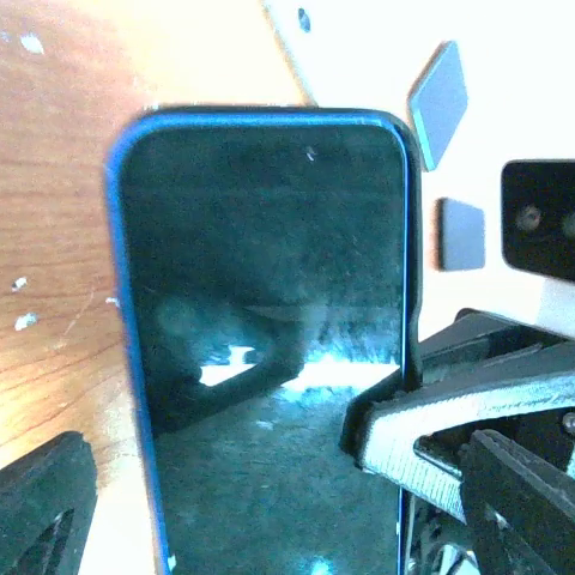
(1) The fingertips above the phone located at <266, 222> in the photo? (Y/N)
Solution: N.
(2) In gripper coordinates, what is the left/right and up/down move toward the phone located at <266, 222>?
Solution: Left by 0.3 cm; up by 4.2 cm.
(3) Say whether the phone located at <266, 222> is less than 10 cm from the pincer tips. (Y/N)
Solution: Y.
